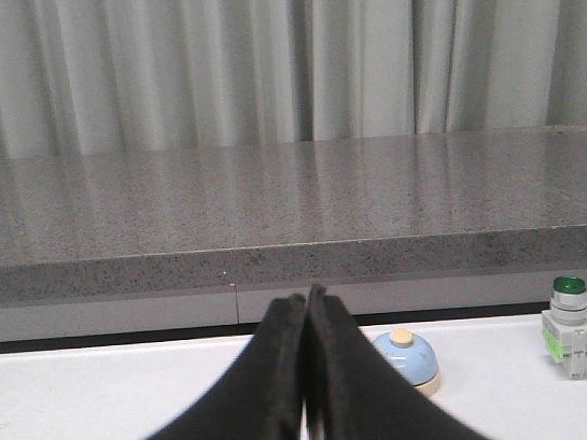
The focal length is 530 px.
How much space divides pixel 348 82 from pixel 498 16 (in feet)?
1.123

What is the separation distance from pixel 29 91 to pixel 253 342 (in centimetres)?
117.9

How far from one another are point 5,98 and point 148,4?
1.148ft

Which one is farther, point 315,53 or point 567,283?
point 315,53

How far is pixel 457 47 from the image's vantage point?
107.1 centimetres

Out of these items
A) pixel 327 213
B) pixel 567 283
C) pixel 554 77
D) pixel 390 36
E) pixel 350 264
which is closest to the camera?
pixel 567 283

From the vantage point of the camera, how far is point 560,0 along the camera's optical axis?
107.6 centimetres

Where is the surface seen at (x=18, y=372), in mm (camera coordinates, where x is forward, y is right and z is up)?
(519, -263, -146)

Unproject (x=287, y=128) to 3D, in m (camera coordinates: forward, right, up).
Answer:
(1.123, -0.014, 0.195)

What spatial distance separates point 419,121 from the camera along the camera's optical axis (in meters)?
1.127

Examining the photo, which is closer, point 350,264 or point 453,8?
point 350,264

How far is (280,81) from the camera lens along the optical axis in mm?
1090

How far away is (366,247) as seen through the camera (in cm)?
52.1

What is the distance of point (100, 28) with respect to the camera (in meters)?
1.087

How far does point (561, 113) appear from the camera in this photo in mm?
1182

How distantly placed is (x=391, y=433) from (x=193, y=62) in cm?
110.5

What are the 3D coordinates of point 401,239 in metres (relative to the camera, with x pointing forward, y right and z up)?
(0.518, 0.106, -0.019)

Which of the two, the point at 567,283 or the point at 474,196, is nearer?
the point at 567,283

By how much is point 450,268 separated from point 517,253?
6.7 cm

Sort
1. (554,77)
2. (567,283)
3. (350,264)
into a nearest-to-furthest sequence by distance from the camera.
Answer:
1. (567,283)
2. (350,264)
3. (554,77)

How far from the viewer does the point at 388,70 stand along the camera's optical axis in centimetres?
107.7

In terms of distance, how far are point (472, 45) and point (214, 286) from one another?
2.729 ft

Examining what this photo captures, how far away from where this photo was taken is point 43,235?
0.609 metres
